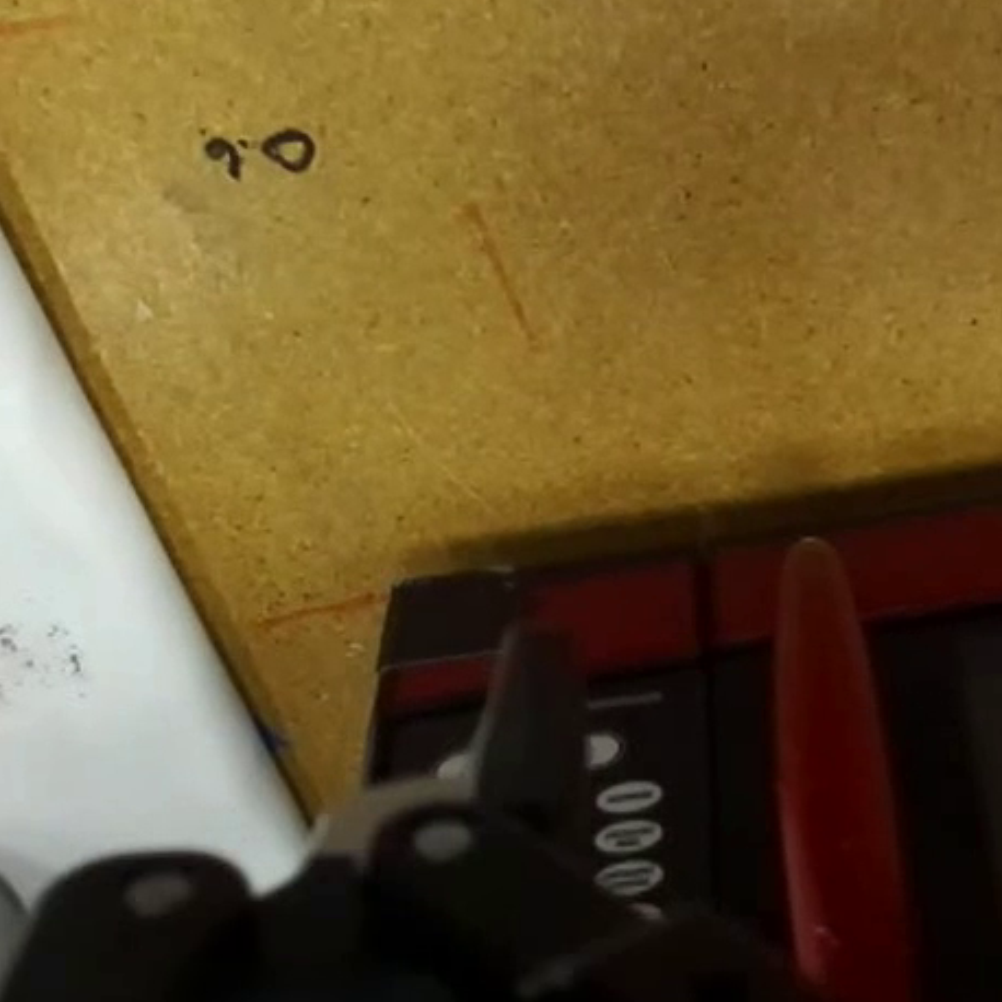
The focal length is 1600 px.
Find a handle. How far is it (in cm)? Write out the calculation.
Position in the image: (836, 786)
Endpoints: (775, 801), (893, 788)
Span in the image = √((893 − 775)² + (801 − 788)²) = 119 px
Physical span ≈ 2.7 cm
Distance from the camera = focal length × physical span / span in the image = 1600 × 2.7 / 119 = 36.3 cm
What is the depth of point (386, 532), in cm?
53.0
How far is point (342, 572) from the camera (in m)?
0.54
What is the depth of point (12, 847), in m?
0.62
